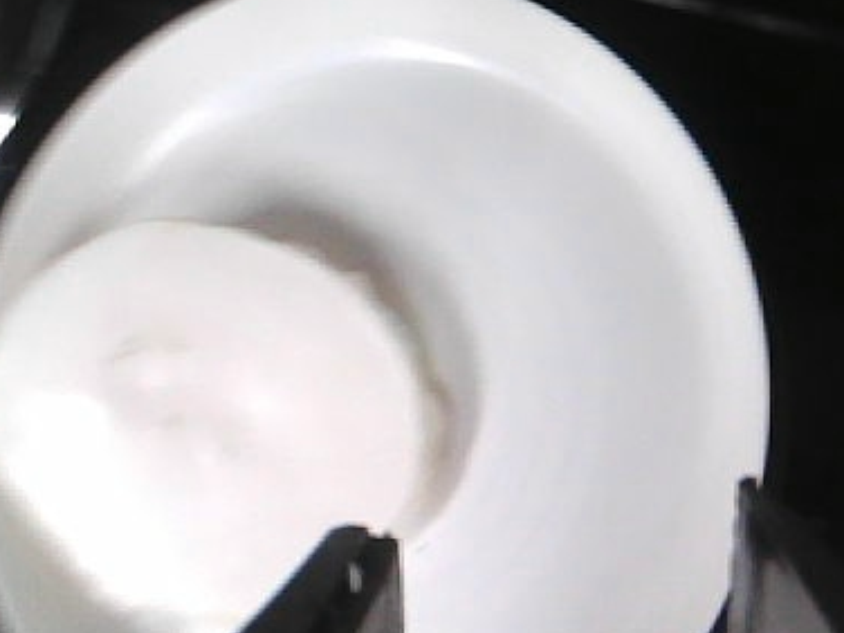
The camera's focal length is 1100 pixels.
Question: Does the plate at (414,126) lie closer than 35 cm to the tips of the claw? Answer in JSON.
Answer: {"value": true}

